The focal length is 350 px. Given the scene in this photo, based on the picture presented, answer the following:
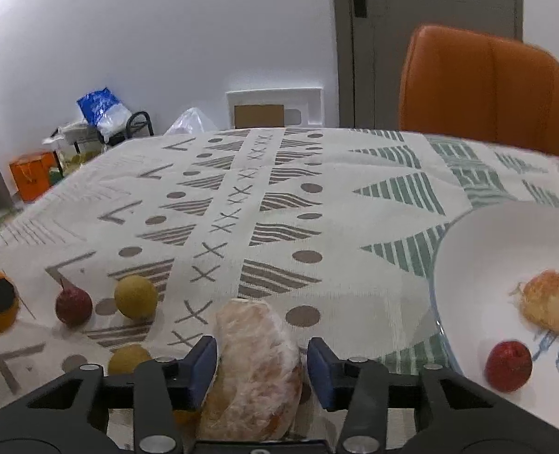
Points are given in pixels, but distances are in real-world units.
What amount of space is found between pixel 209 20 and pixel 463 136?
1.344 meters

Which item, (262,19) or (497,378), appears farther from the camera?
(262,19)

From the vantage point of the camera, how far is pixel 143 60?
1.569m

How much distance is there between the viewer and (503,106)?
1.910ft

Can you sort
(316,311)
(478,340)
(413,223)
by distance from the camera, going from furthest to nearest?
1. (413,223)
2. (316,311)
3. (478,340)

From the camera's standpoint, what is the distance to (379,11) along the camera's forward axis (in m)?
1.264

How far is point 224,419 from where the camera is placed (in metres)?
0.098

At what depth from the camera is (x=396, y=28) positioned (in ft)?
4.228

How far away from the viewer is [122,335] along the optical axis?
0.593 feet

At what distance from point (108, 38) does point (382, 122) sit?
1487 millimetres

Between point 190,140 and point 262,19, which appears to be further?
point 262,19

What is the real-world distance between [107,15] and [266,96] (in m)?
1.003

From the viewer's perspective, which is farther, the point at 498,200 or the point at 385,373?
the point at 498,200

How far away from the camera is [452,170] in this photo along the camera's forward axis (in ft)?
1.027

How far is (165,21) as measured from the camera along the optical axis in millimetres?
1441

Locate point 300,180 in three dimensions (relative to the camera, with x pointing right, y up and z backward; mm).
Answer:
(19, 41, -309)

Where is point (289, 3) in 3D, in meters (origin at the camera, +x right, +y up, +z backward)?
(0.057, 1.006, -1.322)

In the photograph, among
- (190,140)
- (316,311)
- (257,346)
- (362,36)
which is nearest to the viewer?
(257,346)

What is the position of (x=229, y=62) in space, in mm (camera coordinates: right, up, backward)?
(-230, 796, -1530)

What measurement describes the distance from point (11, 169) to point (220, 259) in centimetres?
268.2

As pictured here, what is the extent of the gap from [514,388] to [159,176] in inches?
14.10

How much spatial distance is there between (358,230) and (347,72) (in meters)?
1.426

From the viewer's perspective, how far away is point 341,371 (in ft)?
0.310
